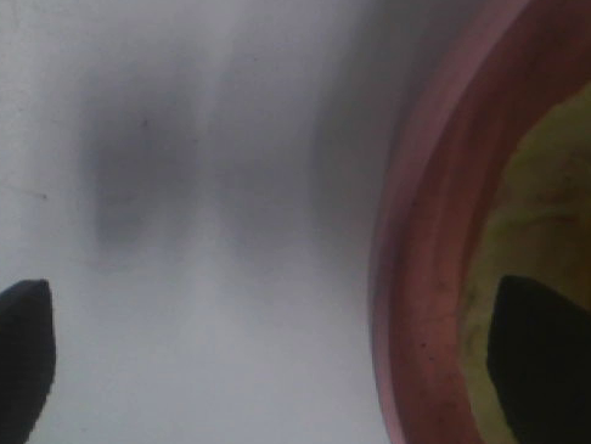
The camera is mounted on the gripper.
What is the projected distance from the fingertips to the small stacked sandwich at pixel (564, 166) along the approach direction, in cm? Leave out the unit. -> 2.4
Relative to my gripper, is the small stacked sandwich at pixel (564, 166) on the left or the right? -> right
